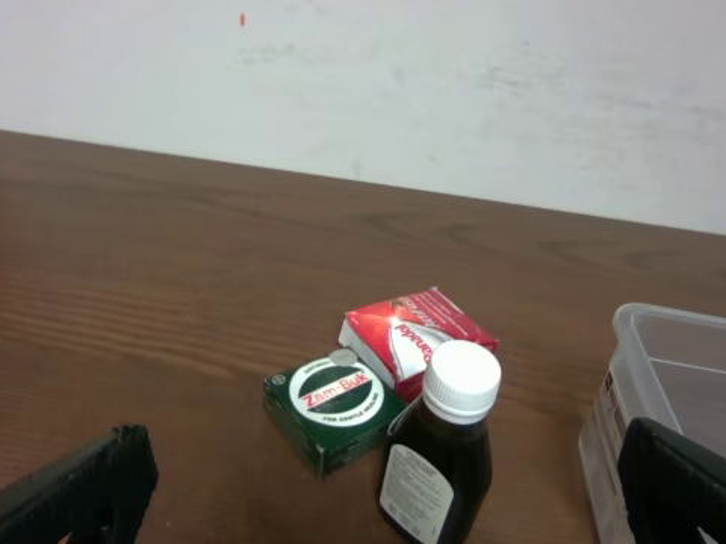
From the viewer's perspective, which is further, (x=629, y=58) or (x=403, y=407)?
(x=629, y=58)

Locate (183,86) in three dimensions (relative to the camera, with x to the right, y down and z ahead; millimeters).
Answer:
(-204, -212, 565)

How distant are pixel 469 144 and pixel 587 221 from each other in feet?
0.580

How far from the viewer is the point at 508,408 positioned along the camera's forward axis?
0.329m

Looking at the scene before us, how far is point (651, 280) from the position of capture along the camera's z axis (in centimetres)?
49.0

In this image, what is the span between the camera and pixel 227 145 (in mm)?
598

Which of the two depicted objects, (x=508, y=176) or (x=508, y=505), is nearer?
(x=508, y=505)

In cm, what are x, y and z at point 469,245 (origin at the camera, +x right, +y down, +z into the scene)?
(11.1, -2.7, 51.0)

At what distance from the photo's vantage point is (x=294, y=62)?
536mm

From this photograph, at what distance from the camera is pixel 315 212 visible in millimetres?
536

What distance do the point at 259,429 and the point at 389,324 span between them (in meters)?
0.106

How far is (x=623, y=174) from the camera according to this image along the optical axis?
560 mm

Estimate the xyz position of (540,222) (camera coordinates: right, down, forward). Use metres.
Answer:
(0.210, -0.058, 0.573)

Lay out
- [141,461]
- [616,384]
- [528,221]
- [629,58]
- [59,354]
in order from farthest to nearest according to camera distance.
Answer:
[528,221] → [629,58] → [59,354] → [616,384] → [141,461]

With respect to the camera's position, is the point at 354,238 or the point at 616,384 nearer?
the point at 616,384

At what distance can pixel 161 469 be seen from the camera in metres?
0.267

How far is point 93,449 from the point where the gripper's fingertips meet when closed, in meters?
0.048

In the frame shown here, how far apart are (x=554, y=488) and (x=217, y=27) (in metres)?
0.530

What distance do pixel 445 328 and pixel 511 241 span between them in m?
0.237

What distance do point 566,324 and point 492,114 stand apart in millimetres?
255

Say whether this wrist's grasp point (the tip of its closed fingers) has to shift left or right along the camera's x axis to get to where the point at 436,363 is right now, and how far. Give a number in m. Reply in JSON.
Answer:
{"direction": "right", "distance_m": 0.028}

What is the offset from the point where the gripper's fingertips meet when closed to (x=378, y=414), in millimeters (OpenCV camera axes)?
(8, 49, 190)

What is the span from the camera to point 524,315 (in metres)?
0.421

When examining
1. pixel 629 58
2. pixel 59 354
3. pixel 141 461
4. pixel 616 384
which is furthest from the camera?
pixel 629 58

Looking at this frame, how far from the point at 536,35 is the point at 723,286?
0.325 meters

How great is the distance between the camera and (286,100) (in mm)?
559

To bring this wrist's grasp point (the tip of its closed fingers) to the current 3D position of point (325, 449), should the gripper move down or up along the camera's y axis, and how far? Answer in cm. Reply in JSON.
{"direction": "down", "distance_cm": 6.2}
